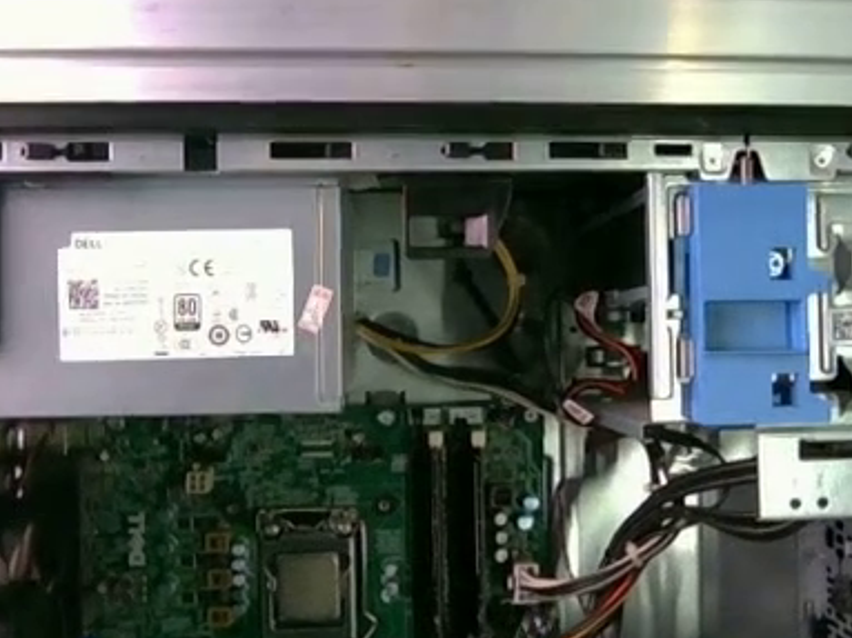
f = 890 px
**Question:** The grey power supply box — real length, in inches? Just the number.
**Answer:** 4.4

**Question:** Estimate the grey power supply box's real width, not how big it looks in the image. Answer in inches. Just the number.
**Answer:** 3.1

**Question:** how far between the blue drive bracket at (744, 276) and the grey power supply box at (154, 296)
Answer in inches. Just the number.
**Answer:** 7.8

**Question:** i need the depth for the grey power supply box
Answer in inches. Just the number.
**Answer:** 11.6

